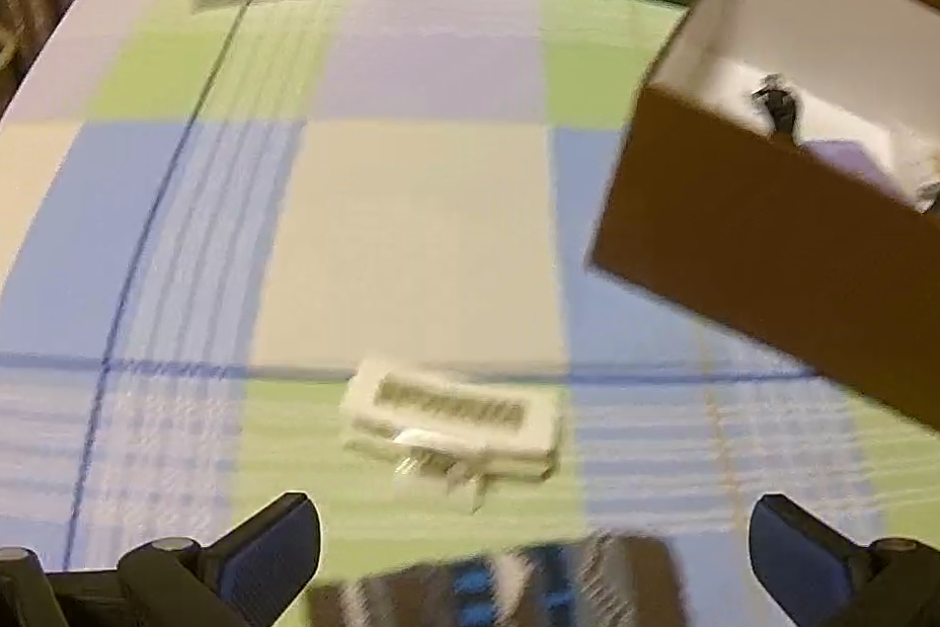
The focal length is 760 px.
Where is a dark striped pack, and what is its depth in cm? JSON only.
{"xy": [500, 624], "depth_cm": 25.7}
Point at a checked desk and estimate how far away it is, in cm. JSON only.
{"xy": [232, 243], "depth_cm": 36.3}
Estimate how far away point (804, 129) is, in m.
0.485
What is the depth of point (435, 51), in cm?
47.5
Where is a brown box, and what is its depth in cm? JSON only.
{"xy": [879, 306], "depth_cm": 31.7}
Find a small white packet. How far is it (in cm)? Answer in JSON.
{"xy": [454, 421], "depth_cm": 29.9}
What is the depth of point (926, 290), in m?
0.297
